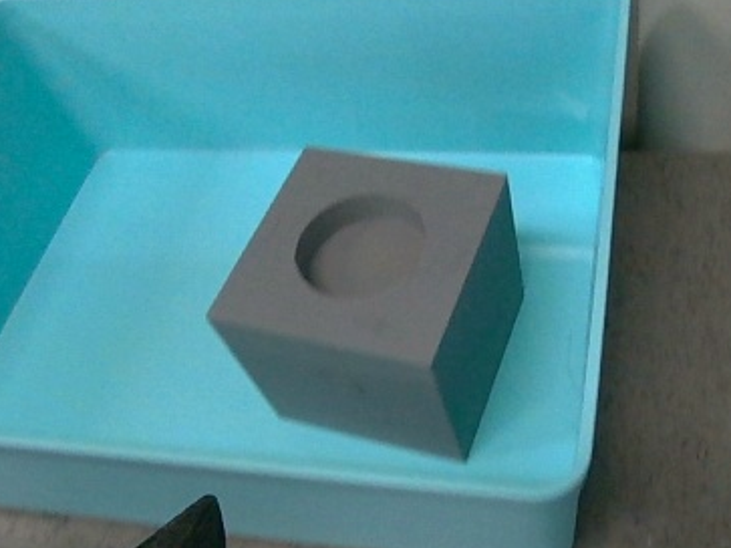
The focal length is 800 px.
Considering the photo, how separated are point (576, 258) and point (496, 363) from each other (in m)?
0.07

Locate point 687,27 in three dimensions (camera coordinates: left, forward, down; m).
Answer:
(-0.148, 0.362, -0.114)

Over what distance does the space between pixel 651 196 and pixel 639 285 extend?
56 millimetres

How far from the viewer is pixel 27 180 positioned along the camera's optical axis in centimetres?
45.4

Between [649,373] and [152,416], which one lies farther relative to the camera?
[152,416]

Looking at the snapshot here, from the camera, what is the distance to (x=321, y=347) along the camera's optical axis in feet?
0.93

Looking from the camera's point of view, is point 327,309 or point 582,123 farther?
point 582,123

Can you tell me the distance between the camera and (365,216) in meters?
0.32

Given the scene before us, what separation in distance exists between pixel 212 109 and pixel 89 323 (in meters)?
0.13

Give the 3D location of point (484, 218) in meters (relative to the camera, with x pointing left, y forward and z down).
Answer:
(-0.044, 0.297, -0.020)

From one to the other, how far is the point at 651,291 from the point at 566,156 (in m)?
0.10

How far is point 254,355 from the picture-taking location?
12.16 inches

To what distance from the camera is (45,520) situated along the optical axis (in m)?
0.36

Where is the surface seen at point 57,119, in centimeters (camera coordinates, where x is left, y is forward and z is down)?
(16.8, 47.4, -8.4)

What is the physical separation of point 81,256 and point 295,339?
21.6 centimetres

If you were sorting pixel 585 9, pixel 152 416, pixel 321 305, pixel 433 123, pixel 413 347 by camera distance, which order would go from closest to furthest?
pixel 413 347
pixel 321 305
pixel 585 9
pixel 152 416
pixel 433 123

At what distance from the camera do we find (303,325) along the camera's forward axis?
0.940 feet

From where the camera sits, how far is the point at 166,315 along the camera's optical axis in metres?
0.41

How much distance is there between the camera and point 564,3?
0.35m

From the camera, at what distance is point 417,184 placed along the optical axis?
31.6 cm

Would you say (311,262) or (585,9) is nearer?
(311,262)

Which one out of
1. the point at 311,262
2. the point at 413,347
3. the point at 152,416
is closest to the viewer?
the point at 413,347

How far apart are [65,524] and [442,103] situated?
264 mm
